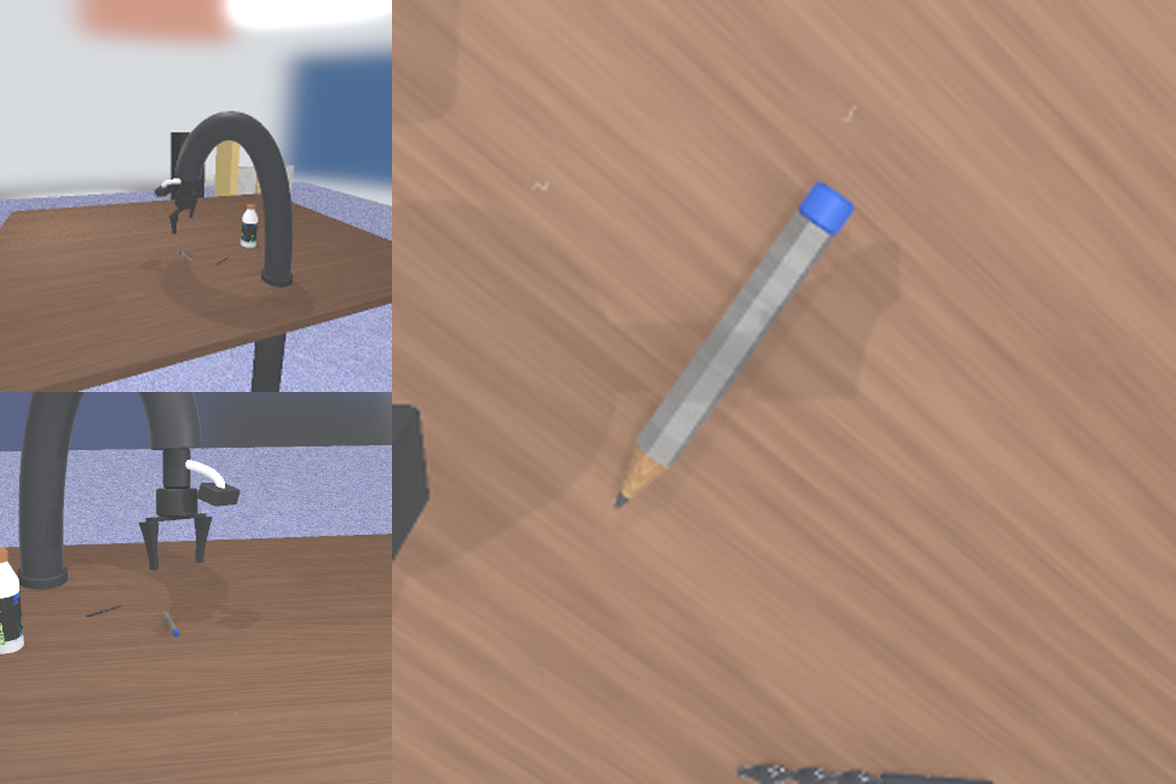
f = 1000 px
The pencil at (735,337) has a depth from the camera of 21.7 centimeters.
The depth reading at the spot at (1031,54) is 21.7 centimeters.
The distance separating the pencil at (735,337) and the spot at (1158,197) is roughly 10.8 centimeters.
